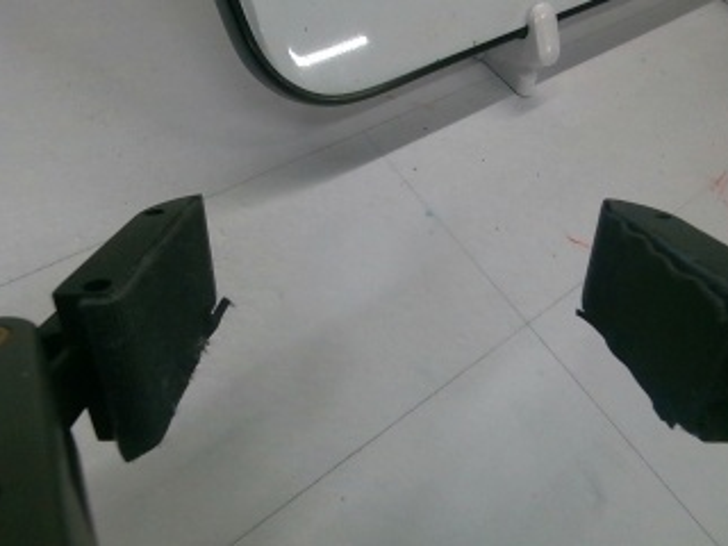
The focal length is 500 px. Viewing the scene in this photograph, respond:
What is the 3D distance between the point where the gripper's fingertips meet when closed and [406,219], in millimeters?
68

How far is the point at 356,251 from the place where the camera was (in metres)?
0.164

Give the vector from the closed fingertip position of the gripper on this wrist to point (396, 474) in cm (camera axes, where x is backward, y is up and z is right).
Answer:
(-2.5, -5.9, 0.3)

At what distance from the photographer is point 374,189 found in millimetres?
178

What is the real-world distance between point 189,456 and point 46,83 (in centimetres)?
14.6

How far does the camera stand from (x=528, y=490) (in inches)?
5.32

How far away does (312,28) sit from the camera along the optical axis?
14.7 cm

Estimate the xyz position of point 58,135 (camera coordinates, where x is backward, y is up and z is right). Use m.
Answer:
(-0.170, 0.047, -0.105)

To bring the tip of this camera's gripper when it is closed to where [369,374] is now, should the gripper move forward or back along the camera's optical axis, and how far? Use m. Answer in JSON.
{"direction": "forward", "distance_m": 0.037}

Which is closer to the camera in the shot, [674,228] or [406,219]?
[674,228]

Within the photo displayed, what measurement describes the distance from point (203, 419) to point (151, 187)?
80mm

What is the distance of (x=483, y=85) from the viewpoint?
0.214 metres

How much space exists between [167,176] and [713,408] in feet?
0.530

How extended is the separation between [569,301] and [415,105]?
0.099m

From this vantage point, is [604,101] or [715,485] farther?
[604,101]

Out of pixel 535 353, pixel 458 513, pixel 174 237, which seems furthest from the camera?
pixel 535 353

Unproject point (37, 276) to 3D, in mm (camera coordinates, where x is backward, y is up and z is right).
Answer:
(-144, -1, -95)

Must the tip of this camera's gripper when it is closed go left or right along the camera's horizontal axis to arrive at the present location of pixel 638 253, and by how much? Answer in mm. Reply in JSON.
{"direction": "right", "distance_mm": 42}

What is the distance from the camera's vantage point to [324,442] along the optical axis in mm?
134

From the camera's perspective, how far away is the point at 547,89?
218 mm

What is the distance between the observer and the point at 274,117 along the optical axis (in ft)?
0.615

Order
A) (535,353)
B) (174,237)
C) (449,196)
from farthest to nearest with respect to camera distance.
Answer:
(449,196), (535,353), (174,237)

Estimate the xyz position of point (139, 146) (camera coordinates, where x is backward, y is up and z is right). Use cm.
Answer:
(-17.2, 4.4, -7.8)

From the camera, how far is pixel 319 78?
0.152 metres

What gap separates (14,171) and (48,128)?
20 mm

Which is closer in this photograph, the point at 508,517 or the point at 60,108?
the point at 508,517
